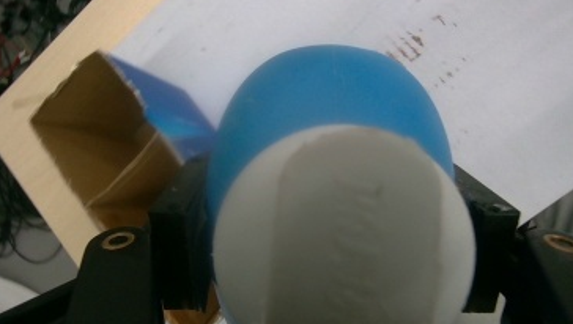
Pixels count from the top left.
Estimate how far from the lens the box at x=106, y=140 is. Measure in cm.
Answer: 39.6 cm.
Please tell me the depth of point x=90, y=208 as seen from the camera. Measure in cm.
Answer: 29.6 cm.
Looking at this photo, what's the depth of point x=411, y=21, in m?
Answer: 0.402 m.
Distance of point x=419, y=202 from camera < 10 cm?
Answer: Yes.
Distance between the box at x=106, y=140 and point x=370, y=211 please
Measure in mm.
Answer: 404 mm.
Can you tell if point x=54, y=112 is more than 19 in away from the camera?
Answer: No.
